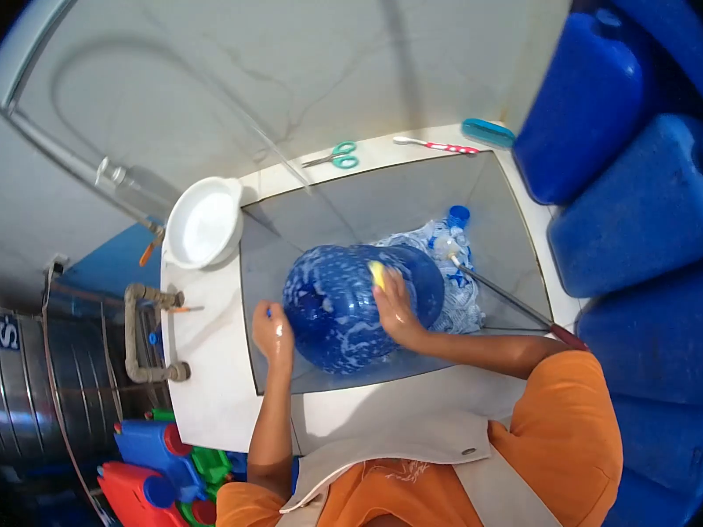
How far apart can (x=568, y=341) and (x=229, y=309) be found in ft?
2.138

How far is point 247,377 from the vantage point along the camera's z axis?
47.3 centimetres

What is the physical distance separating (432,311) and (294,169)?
46.3cm

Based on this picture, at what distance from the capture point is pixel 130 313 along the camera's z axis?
0.381 meters

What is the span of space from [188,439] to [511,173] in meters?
0.958

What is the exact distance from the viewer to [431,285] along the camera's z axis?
62.2 cm

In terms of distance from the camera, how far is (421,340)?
371mm

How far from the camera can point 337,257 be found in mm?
477

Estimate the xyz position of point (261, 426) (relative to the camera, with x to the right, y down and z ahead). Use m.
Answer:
(-0.143, 0.251, 0.348)

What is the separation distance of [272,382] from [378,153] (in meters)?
0.485

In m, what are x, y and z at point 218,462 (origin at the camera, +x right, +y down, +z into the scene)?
(-0.525, 0.765, 0.742)

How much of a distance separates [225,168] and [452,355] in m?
0.572

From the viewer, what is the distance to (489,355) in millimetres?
318

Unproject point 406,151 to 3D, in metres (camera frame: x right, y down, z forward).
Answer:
(0.115, -0.238, 0.534)

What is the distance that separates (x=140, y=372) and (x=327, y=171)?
56.5 centimetres

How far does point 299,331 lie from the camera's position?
19.84 inches

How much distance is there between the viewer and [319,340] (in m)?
0.473

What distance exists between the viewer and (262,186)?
57.6 centimetres
